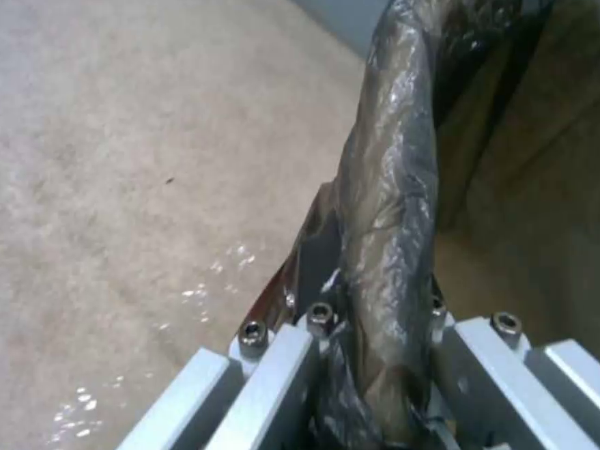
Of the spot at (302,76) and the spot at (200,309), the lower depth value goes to the spot at (200,309).
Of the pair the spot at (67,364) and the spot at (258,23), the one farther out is the spot at (258,23).
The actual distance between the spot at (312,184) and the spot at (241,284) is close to 190 millimetres.
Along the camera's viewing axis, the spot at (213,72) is 648 millimetres out.
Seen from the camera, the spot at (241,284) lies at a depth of 438 millimetres.
